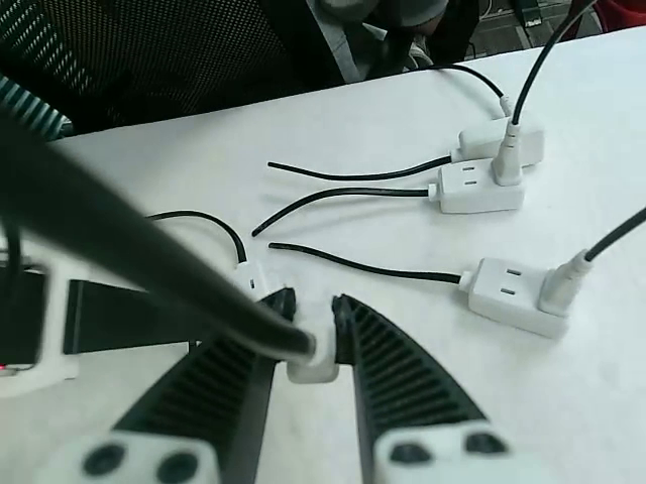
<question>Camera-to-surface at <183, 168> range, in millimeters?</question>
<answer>379 millimetres</answer>
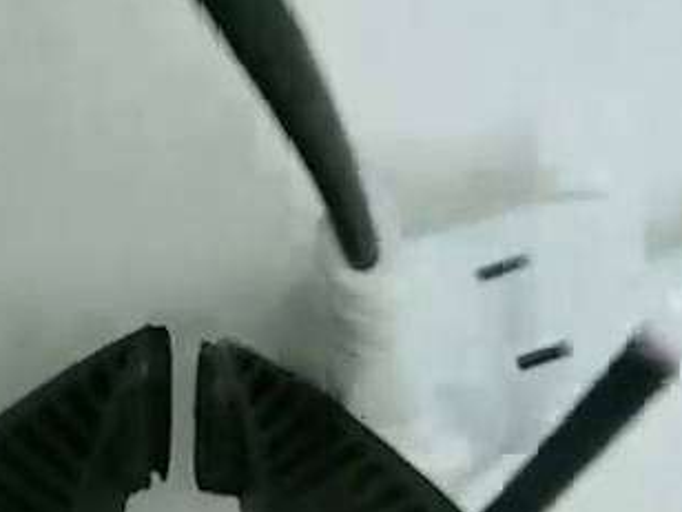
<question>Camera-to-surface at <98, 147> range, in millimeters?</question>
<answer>151 millimetres</answer>
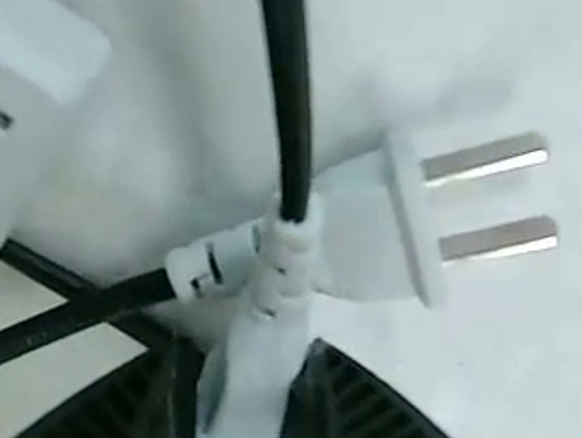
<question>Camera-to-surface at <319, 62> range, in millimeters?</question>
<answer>114 millimetres</answer>
